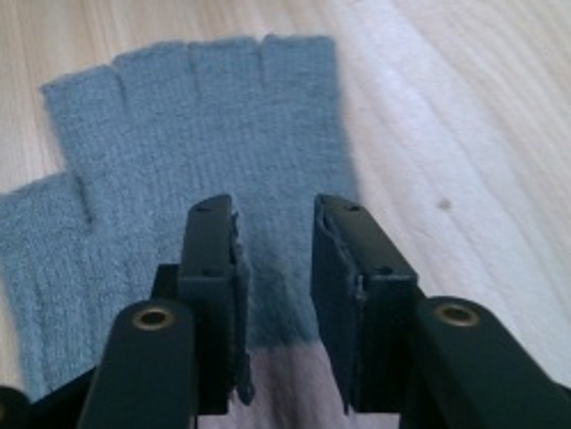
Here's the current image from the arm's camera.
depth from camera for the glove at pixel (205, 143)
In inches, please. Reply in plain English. The camera is separated from the glove at pixel (205, 143) by 6.2 inches.
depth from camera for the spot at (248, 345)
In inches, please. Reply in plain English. The camera is separated from the spot at (248, 345) by 5.7 inches.
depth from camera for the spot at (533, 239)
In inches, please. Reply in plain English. The camera is separated from the spot at (533, 239) by 6.4 inches.
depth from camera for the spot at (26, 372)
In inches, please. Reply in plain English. The camera is separated from the spot at (26, 372) by 5.6 inches.
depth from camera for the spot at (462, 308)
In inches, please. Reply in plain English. The camera is separated from the spot at (462, 308) by 2.9 inches.
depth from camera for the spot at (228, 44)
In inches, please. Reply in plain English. The camera is separated from the spot at (228, 44) by 6.6 inches.
